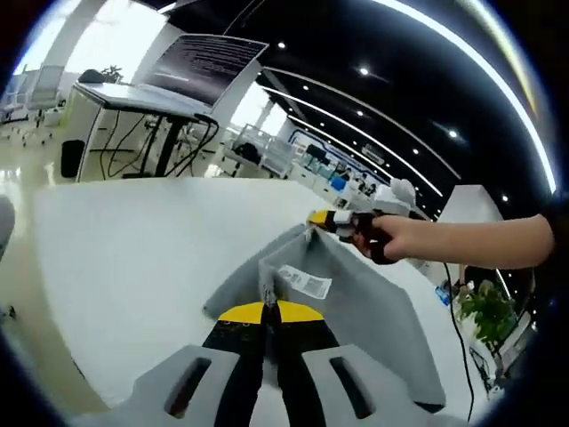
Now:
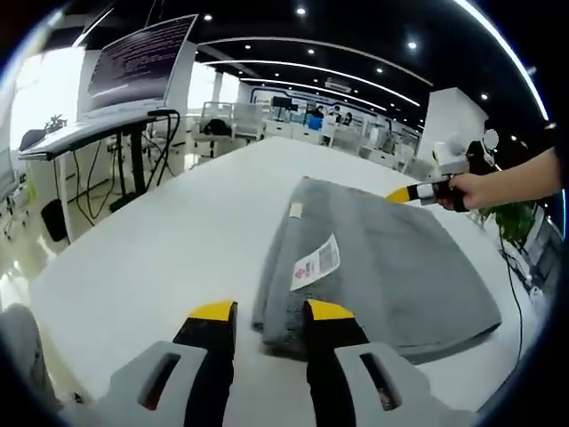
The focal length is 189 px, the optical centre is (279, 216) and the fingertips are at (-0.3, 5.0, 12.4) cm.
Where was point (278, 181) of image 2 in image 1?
[279, 219]
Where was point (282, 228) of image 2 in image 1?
[261, 254]
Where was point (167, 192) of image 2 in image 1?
[182, 184]
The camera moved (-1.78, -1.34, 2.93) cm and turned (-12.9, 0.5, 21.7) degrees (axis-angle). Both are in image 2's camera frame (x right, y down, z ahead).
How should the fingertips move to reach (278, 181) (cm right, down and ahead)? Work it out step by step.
In image 1: (279, 219)
Lens distortion: small
Without the rotation = (279, 219) rotated by (12.9, -0.5, -21.7) degrees = (270, 177)
Disparity in x = 270 - 278 = -8 px, too small to triangulate
Depth ≈ 36.6 cm
Right of the camera ≈ -0.1 cm
Down from the camera ≈ -7.0 cm
Offset = (right, down, depth) - fingertips = (-0.1, -7.0, 36.6) - (-0.3, 5.0, 12.4) = (0.2, -12.0, 24.2) cm
Would closing now pinch that exact spot? no
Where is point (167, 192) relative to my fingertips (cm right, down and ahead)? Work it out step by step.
In image 1: (182, 184)
Lens distortion: too large to triangulate
Depth ≈ 25.3 cm
Right of the camera ≈ -17.1 cm
Down from the camera ≈ -3.7 cm
Offset = (right, down, depth) - fingertips = (-17.1, -3.7, 25.3) - (-0.3, 5.0, 12.4) = (-16.8, -8.7, 12.9) cm
Would closing now pinch that exact spot? no
